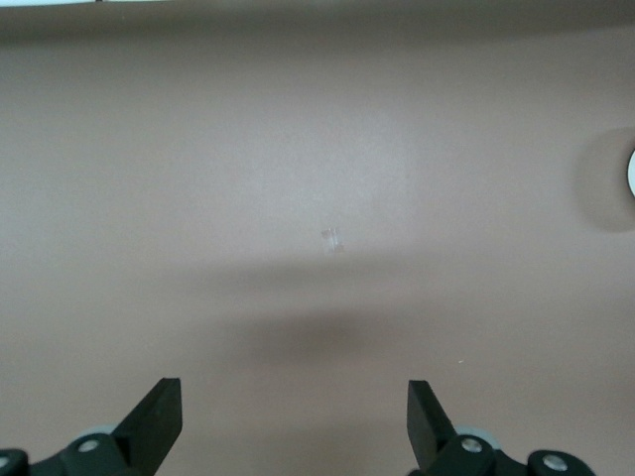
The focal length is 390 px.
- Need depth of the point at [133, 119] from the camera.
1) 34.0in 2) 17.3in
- 2)
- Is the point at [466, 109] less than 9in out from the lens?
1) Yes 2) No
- 2)
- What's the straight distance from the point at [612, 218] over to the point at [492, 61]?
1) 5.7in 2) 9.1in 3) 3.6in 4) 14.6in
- 2)
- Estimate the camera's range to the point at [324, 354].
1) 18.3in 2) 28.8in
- 1)
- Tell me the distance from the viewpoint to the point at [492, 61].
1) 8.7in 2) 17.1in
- 2)
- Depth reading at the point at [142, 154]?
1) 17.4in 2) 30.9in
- 1)
